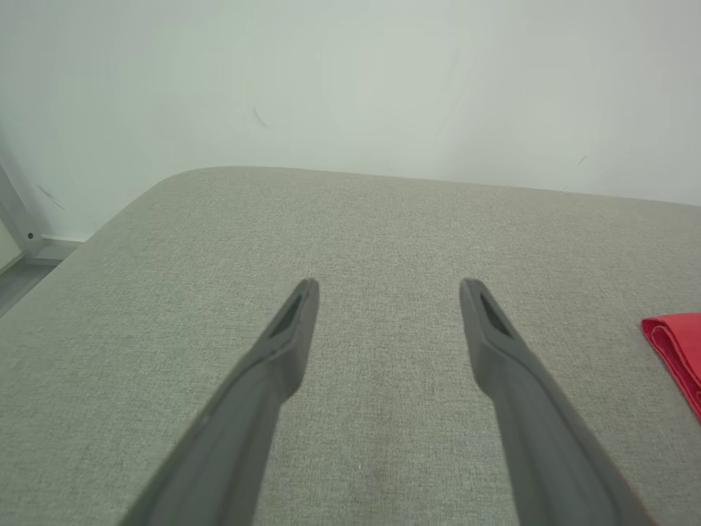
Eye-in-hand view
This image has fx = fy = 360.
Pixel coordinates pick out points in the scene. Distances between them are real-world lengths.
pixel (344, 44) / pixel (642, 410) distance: 56.4 centimetres
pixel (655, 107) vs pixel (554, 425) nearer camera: pixel (554, 425)
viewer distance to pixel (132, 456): 19.7 centimetres
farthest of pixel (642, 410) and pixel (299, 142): pixel (299, 142)
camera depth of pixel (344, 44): 52.6 centimetres
